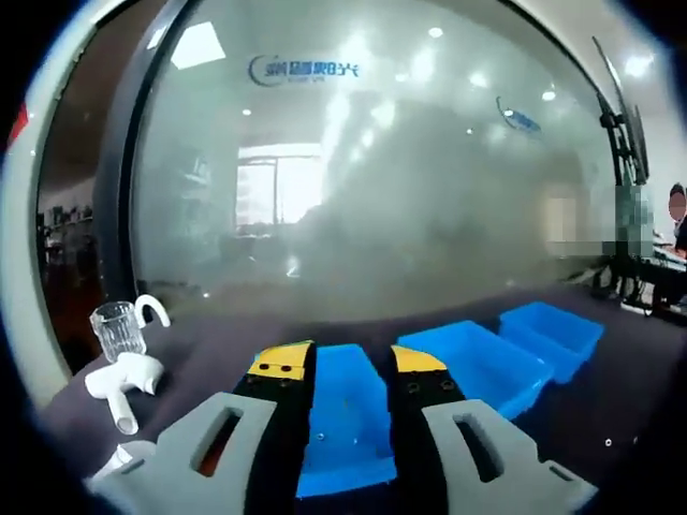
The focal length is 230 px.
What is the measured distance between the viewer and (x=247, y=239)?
39.5cm

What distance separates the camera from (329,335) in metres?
0.378

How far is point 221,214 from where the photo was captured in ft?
1.243

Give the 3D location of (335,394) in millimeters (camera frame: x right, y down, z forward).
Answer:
(-16, 164, 216)

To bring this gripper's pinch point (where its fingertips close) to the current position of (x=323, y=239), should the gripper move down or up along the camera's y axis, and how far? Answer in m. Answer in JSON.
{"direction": "up", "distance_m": 0.064}

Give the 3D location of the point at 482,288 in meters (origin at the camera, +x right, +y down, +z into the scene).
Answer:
(0.340, 0.105, 0.508)

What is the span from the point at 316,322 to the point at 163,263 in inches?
13.96

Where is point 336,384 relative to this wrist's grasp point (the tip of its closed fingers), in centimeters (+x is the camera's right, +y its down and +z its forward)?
(-1.2, 10.3, 9.7)

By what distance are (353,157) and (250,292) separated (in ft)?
1.072

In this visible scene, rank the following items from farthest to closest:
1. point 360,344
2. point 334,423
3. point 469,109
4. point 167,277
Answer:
point 469,109
point 167,277
point 360,344
point 334,423

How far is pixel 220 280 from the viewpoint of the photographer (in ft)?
1.295

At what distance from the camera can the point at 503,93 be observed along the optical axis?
45.4 cm

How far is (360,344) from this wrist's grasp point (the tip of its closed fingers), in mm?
241

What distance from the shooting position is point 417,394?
0.067m

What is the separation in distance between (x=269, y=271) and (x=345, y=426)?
309 mm

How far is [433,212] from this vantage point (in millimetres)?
453

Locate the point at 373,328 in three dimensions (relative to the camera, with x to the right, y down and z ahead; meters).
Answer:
(0.042, 0.149, 0.396)

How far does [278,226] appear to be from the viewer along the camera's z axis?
403 millimetres

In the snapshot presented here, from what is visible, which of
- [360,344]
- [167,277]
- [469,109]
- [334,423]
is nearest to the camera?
[334,423]

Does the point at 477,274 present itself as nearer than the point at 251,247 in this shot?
No

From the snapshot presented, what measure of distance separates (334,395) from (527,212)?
2.189 feet

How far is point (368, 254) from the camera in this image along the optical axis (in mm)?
440

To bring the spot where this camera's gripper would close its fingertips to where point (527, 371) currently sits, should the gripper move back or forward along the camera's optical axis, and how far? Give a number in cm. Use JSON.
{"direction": "forward", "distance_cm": 3.8}

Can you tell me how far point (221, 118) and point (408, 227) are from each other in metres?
0.444

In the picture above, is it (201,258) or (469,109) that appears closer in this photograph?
(201,258)

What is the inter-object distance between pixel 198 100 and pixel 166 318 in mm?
462
